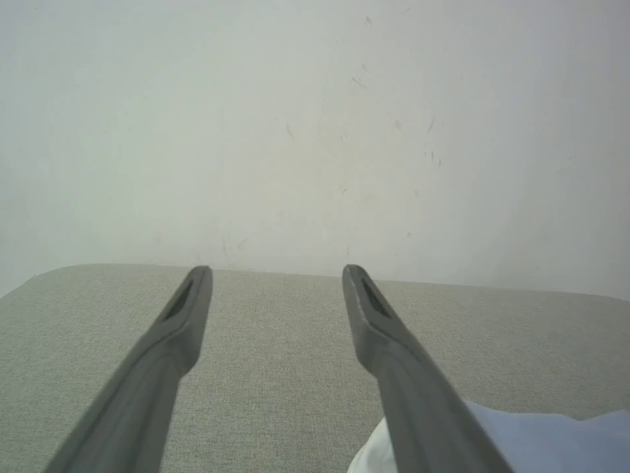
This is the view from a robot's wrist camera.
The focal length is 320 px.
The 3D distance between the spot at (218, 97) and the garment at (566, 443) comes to 614 millimetres.
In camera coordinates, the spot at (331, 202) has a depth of 644 millimetres.
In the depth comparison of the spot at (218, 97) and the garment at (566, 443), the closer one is the garment at (566, 443).
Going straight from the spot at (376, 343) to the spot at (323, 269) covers 630 millimetres.
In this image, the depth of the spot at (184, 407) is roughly 268 millimetres.
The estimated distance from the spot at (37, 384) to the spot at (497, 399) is 427 millimetres.
